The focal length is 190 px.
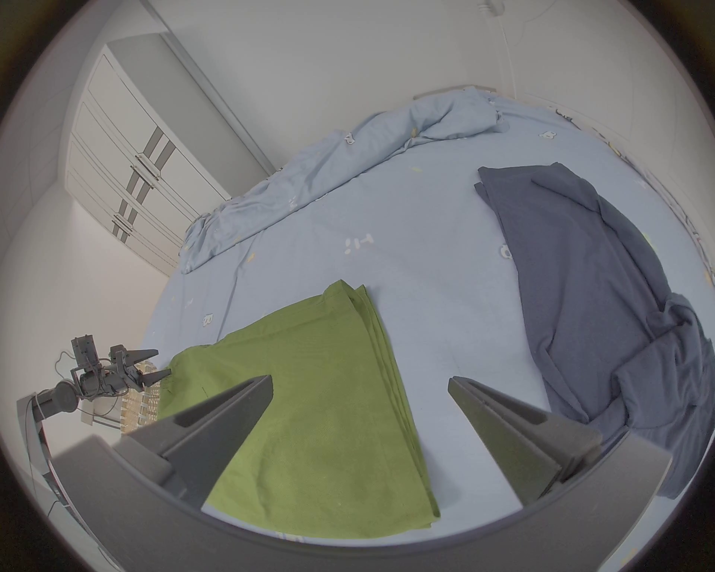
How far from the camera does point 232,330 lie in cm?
32.5

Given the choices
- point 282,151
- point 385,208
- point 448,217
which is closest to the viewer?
point 448,217

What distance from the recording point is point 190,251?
2.334 ft

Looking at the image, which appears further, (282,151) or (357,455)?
(282,151)

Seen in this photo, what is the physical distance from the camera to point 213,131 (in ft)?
2.75

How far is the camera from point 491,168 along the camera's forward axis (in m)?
0.28

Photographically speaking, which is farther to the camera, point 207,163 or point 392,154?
point 207,163

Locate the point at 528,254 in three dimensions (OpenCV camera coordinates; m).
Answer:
(0.192, -0.037, 0.170)

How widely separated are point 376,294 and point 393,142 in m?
0.43

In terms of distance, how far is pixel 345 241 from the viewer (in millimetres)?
321

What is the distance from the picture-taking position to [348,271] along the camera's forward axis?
0.28 meters

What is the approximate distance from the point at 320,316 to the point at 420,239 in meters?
0.17

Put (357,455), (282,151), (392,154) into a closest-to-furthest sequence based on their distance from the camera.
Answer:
(357,455)
(392,154)
(282,151)

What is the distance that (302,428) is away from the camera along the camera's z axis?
15.9cm

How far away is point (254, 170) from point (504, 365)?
1662 millimetres

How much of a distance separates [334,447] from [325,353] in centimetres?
9.6

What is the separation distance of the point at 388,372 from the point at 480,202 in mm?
269

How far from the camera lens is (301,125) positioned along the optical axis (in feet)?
3.50

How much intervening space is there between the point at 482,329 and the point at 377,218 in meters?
0.24

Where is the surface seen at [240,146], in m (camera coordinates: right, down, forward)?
(-0.850, -1.015, 1.065)

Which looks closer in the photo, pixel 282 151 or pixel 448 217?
pixel 448 217

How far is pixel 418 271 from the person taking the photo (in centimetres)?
23.0

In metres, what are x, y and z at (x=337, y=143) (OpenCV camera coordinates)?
(-0.058, -0.416, 0.483)
